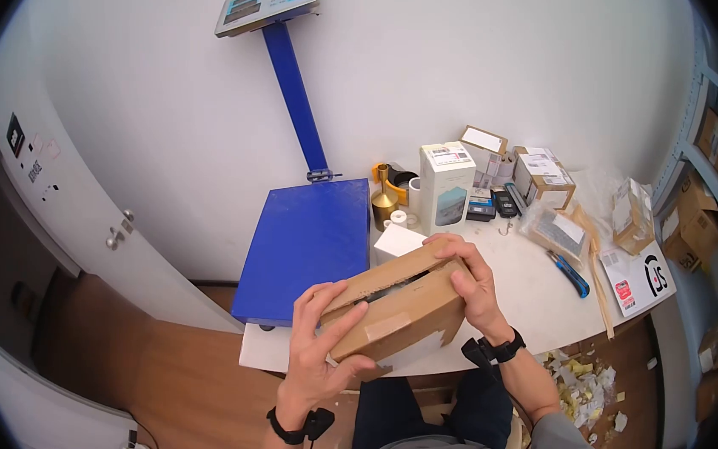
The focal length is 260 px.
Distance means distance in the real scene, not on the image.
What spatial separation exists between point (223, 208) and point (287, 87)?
0.86 m

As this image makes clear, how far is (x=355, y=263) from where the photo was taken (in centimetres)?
54.4

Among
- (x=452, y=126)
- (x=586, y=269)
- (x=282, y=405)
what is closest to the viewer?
(x=282, y=405)

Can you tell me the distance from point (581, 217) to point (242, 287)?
0.93 meters

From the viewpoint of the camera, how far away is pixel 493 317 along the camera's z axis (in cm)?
30.7

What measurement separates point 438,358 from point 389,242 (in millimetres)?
276

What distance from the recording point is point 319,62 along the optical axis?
21.65 inches

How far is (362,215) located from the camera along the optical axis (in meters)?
0.63

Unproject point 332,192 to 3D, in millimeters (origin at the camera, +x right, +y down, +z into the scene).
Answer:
(-70, -87, 699)

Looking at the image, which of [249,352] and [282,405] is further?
[249,352]

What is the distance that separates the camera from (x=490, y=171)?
0.65 m

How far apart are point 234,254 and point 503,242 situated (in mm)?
1277

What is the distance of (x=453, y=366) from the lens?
450 millimetres

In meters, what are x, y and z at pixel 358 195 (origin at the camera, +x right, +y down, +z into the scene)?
(-0.002, -0.075, 0.672)

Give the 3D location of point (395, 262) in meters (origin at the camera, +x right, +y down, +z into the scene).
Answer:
(0.047, 0.049, 0.336)

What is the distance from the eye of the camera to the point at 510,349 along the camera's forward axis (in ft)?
1.02

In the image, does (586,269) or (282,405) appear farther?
(586,269)

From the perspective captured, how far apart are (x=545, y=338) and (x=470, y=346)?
0.26 m

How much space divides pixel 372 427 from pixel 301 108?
881mm

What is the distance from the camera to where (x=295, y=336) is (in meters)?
0.29

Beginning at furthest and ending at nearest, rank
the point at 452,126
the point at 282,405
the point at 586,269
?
the point at 452,126 > the point at 586,269 > the point at 282,405

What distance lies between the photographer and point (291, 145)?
93.3cm
